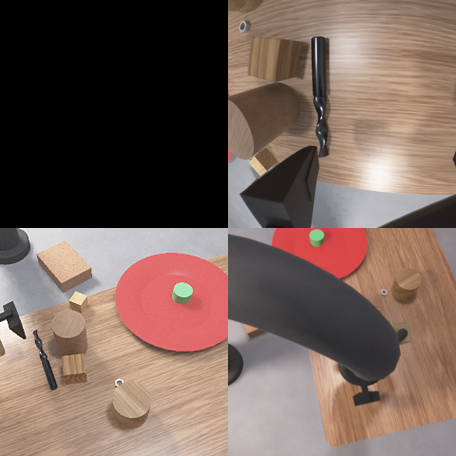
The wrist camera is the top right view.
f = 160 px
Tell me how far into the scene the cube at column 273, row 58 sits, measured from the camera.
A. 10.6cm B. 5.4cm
A.
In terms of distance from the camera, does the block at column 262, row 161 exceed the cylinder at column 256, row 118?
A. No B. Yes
B.
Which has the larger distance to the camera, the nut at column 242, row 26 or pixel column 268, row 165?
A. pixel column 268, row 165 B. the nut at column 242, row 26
A.
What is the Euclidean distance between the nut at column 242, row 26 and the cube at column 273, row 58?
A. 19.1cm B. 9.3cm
B.
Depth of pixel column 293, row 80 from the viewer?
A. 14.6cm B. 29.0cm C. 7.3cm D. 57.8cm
A.
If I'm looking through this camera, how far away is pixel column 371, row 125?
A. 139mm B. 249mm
A.
